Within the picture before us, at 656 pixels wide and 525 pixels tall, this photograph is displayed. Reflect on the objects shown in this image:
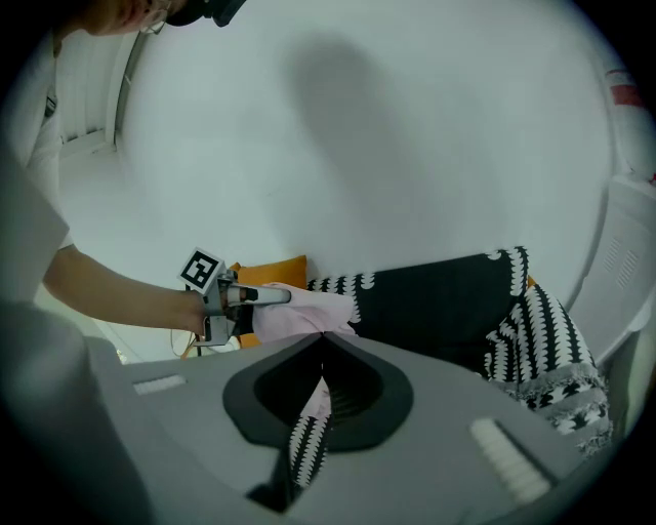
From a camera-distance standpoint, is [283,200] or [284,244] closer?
[283,200]

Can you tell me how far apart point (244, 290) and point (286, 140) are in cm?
46.0

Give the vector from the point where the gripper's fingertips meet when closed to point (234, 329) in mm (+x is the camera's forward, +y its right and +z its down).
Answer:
(129, -151, 70)

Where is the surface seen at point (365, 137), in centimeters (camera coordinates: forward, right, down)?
(34.5, 10.9, -32.5)

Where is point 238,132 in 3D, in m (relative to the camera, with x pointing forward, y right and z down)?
(0.434, -0.319, -0.468)

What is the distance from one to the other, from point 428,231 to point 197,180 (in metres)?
1.063

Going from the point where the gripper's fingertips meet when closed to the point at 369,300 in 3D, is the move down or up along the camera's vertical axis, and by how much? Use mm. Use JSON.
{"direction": "down", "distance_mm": 113}

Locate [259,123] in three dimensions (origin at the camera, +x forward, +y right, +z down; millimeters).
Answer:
(398, -217, -455)

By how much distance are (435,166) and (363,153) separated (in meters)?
0.197

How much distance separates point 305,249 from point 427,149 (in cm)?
53.9

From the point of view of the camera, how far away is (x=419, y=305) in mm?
507

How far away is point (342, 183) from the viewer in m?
0.441

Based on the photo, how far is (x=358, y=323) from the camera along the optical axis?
0.627 metres

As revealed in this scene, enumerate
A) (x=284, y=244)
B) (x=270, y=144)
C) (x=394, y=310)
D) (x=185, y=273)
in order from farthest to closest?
(x=284, y=244)
(x=394, y=310)
(x=270, y=144)
(x=185, y=273)

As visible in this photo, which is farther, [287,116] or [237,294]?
[287,116]

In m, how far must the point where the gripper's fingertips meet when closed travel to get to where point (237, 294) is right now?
0.196

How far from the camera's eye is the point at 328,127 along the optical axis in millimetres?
357

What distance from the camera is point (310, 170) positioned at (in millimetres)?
450

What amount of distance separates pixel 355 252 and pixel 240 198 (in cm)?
53.8

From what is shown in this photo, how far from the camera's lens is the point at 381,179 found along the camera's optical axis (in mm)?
398

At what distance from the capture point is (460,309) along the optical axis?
1.434 feet

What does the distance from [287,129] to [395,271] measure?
601 mm

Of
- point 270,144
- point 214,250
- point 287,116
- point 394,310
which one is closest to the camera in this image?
point 287,116

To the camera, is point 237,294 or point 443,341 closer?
point 237,294

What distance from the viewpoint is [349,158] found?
393mm

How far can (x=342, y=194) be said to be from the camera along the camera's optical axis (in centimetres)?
46.2

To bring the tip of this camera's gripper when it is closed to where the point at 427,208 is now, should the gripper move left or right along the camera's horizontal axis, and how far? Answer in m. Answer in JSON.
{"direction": "right", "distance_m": 0.308}
